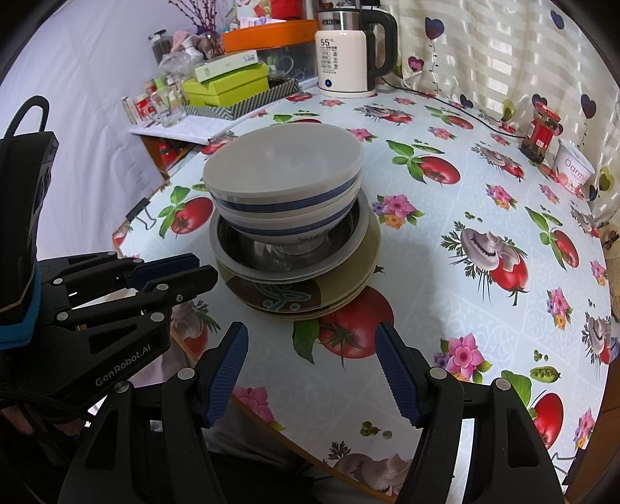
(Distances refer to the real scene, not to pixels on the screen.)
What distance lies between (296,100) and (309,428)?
595 mm

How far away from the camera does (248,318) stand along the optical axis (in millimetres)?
204

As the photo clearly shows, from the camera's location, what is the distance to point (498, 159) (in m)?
0.30

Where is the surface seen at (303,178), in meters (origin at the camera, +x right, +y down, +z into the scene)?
(-0.004, -0.064, 0.169)

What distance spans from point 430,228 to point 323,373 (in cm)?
18.3

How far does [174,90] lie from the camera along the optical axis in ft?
1.69

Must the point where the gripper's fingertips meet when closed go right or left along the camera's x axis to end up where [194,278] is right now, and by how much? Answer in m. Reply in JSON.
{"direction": "left", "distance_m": 0.074}

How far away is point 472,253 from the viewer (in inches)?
8.31

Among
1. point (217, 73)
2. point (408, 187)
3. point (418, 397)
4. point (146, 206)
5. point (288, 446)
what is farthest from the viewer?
point (217, 73)

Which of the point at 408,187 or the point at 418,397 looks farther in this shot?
the point at 408,187

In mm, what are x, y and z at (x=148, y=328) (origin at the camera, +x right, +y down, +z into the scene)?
(-70, 28, 83)

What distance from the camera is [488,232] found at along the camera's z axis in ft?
0.73

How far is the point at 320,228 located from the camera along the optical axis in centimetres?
14.5

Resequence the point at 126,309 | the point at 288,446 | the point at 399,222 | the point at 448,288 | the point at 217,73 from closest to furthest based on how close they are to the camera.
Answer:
the point at 126,309, the point at 288,446, the point at 448,288, the point at 399,222, the point at 217,73

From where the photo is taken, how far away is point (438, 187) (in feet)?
0.87

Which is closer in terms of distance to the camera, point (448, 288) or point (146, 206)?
point (448, 288)

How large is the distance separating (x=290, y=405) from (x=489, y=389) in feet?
0.47

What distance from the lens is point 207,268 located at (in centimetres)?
14.9

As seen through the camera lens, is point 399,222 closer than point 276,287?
No

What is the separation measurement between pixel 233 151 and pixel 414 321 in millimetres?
204

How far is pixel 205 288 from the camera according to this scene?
5.88 inches

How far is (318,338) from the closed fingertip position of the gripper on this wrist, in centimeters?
6.4

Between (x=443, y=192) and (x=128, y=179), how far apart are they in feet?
3.92

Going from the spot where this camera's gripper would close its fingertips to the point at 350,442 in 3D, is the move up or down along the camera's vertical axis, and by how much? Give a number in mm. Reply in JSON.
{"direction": "down", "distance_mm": 97}

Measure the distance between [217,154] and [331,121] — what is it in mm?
309

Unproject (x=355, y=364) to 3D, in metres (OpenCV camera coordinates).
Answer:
(0.036, 0.079, 0.173)

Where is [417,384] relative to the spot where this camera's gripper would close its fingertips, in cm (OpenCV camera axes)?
(3.6, 0.5, -6.1)
